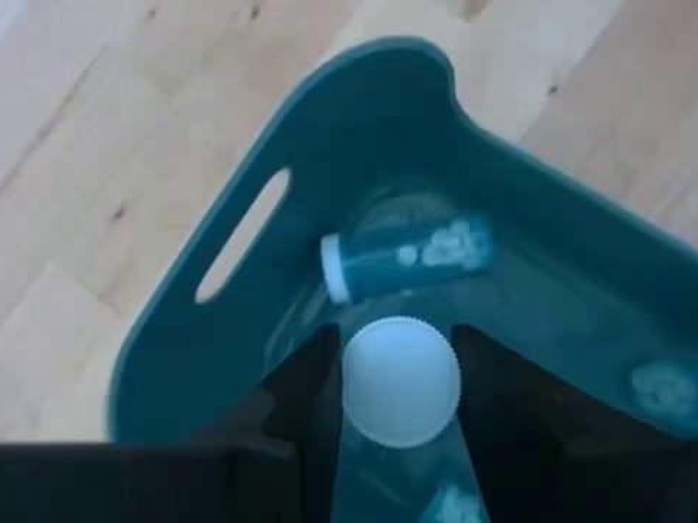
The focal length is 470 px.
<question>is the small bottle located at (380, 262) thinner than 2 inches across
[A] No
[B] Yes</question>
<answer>B</answer>
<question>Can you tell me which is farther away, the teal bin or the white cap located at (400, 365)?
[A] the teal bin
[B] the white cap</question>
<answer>A</answer>
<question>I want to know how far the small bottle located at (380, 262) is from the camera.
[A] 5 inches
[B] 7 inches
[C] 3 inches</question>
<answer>B</answer>
